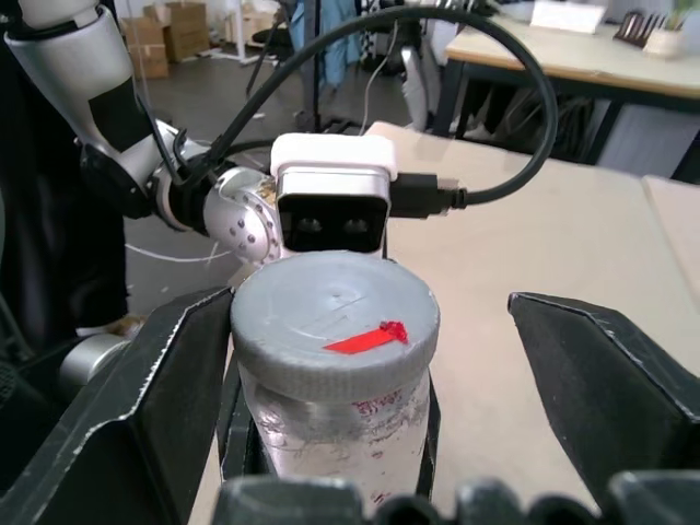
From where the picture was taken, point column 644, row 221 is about 22 inches away.
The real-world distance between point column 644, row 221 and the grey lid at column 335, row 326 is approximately 25 inches.
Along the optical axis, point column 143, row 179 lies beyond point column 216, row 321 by 9 inches.
